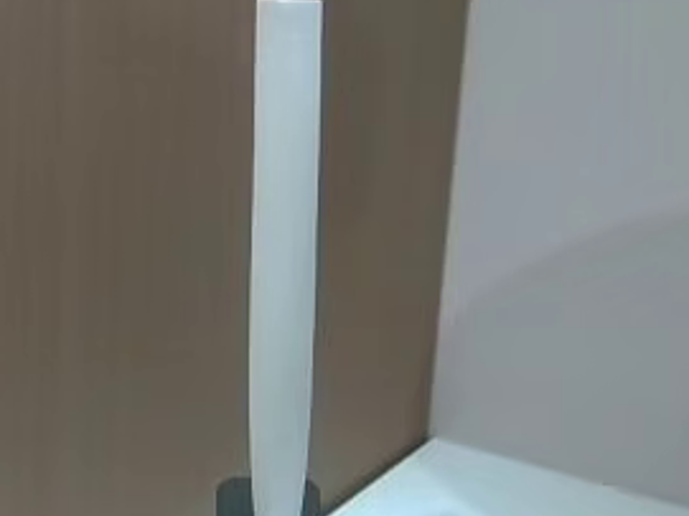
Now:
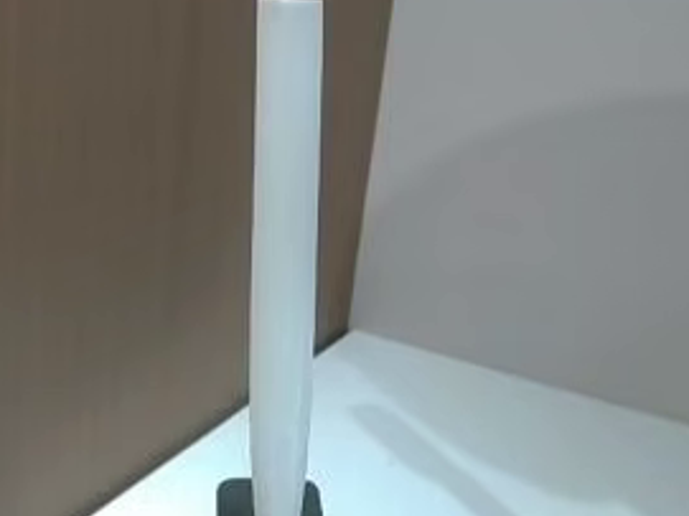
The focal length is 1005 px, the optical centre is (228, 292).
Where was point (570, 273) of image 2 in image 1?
[643, 381]
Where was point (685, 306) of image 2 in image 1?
out of view
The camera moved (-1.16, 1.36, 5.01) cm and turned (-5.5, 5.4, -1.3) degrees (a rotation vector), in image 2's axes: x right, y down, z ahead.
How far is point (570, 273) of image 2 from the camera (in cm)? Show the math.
In image 1: (643, 381)
Lens distortion: small
With the camera's turn undone = (643, 381) rotated by (5.5, -5.4, 1.3) degrees = (534, 291)
Shift in x = 534 - 570 = -36 px
Pixels from centre = 534 - 228 = 306 px
Depth = (focal length * move right - pixels from centre * move ahead) / shift = (1005 * (-1.16) - 306 * 5.01) / (-36) = (-1165.8 - 1533.06) / (-36) = -2698.86 / (-36) = 75.0 cm
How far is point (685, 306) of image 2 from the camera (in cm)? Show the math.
In image 1: out of view, so can't triangulate
Depth ≈ 72.1 cm
